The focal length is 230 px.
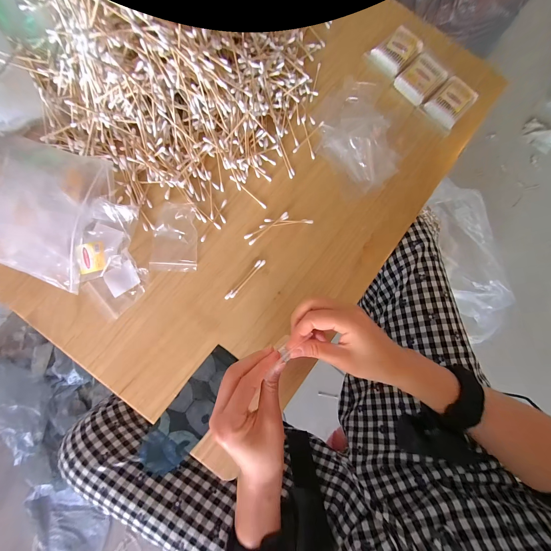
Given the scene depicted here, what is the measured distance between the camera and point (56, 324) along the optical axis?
314 mm

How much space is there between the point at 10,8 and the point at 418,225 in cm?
68.9

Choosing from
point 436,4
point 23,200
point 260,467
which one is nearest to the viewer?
point 260,467

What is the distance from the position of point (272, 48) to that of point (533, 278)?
5.086ft

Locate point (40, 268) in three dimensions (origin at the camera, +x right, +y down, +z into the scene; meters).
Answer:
(-0.304, -0.010, 0.304)

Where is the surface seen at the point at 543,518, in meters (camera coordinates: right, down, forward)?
(0.279, 0.253, 0.244)

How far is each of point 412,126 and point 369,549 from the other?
1.829ft

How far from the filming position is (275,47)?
1.137 feet

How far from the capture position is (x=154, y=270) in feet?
1.075

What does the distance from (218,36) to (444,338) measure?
49.4cm

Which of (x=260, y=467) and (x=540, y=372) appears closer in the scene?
(x=260, y=467)

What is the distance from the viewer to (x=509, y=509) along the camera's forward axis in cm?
24.7

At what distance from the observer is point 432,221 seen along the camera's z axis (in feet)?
2.995

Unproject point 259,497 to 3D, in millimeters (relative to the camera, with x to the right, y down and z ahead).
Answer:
(-15, 215, 228)

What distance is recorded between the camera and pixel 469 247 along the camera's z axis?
83.7cm

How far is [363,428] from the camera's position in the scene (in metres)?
0.348

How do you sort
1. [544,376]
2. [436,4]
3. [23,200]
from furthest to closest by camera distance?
1. [544,376]
2. [436,4]
3. [23,200]

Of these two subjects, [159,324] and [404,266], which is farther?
[404,266]

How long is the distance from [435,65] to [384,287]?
0.379m

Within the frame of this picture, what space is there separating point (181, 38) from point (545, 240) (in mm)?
1683

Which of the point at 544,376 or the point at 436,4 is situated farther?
the point at 544,376

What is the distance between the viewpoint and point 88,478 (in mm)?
294

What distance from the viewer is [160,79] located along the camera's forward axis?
0.282 metres
